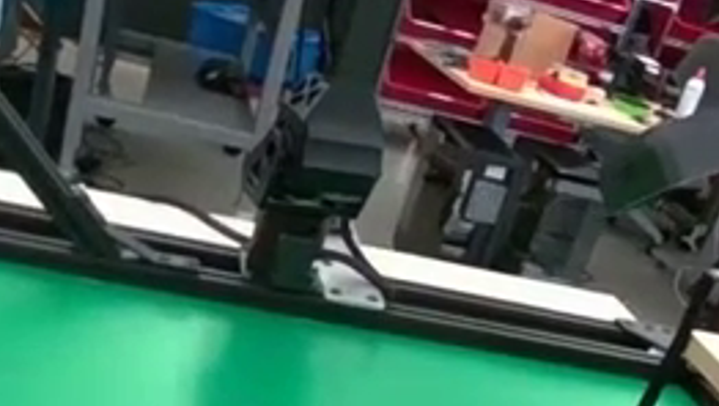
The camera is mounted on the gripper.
Input: Depth-wise, the point at (108, 281) or the point at (456, 72): which comes first?
Output: The point at (108, 281).
Input: In this picture, how far from the camera is the point at (473, 275)?
Output: 82 centimeters.
Input: Which is closer to where the photo was taken from, the point at (561, 50) or the point at (108, 289)?
Output: The point at (108, 289).
